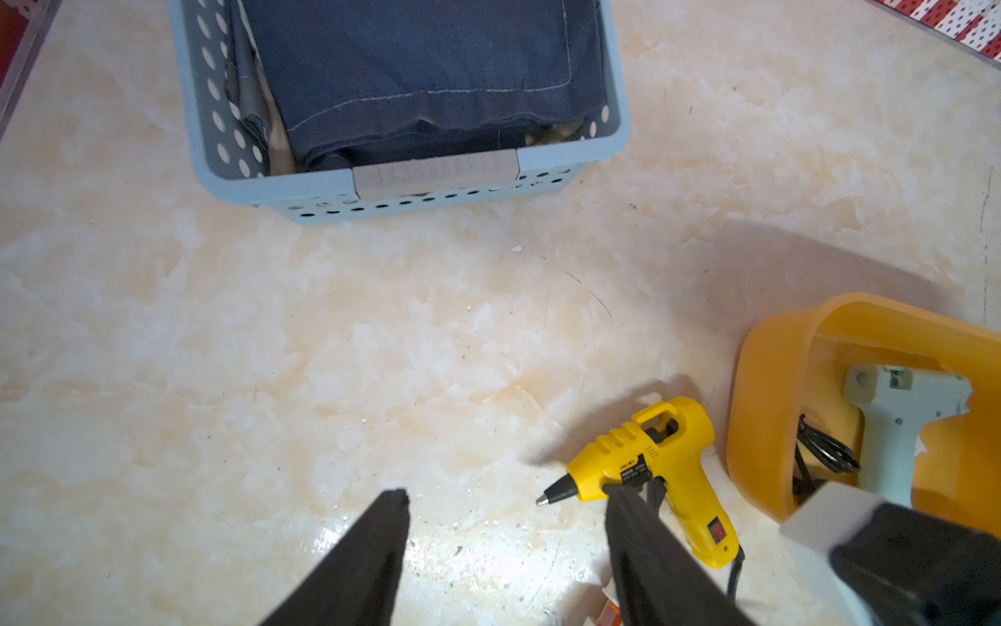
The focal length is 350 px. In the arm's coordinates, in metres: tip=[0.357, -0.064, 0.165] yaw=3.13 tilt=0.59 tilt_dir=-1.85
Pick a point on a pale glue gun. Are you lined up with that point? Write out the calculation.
Pale glue gun: pixel (902, 398)
Where the gripper would land: (467, 409)
Offset right in the picture ≈ 0.328 m
Offset up in the picture ≈ 0.003 m
Picture right, in the arm's axes = (cos(yaw), sin(yaw)) = (cos(3.13), sin(3.13)) = (-1.000, 0.012)
Picture up, in the arm's axes = (-sin(yaw), cos(yaw)) = (-0.012, -1.000)
Move = offset right · picture right + offset up · picture up = 0.328 · (-1.000, 0.012) + 0.003 · (-0.012, -1.000) = (-0.328, 0.001) m
Goal = tip + move = (0.357, -0.064) + (-0.328, 0.001) = (0.029, -0.063) m
Length of the move = √((-0.328)² + 0.001²) = 0.328 m
Lined up (within 0.02 m)? 0.328 ≥ 0.02, so no
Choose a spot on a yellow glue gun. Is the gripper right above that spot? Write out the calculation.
Yellow glue gun: pixel (651, 450)
Where the gripper would land: (467, 409)
Offset right in the picture ≈ 0.124 m
Offset up in the picture ≈ -0.026 m
Picture right, in the arm's axes = (cos(yaw), sin(yaw)) = (cos(3.13), sin(3.13)) = (-1.000, 0.012)
Picture up, in the arm's axes = (-sin(yaw), cos(yaw)) = (-0.012, -1.000)
Move = offset right · picture right + offset up · picture up = 0.124 · (-1.000, 0.012) + (-0.026) · (-0.012, -1.000) = (-0.124, 0.027) m
Goal = tip + move = (0.357, -0.064) + (-0.124, 0.027) = (0.233, -0.037) m
Length of the move = √((-0.124)² + 0.027²) = 0.127 m
Lined up (within 0.02 m)? 0.127 ≥ 0.02, so no
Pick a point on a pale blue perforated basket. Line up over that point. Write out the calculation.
Pale blue perforated basket: pixel (408, 185)
Where the gripper would land: (467, 409)
Offset right in the picture ≈ -0.034 m
Offset up in the picture ≈ 0.112 m
Picture right, in the arm's axes = (cos(yaw), sin(yaw)) = (cos(3.13), sin(3.13)) = (-1.000, 0.012)
Picture up, in the arm's axes = (-sin(yaw), cos(yaw)) = (-0.012, -1.000)
Move = offset right · picture right + offset up · picture up = -0.034 · (-1.000, 0.012) + 0.112 · (-0.012, -1.000) = (0.033, -0.112) m
Goal = tip + move = (0.357, -0.064) + (0.033, -0.112) = (0.390, -0.176) m
Length of the move = √(0.033² + (-0.112)²) = 0.117 m
Lined up already (within 0.02 m)? 0.117 ≥ 0.02, so no
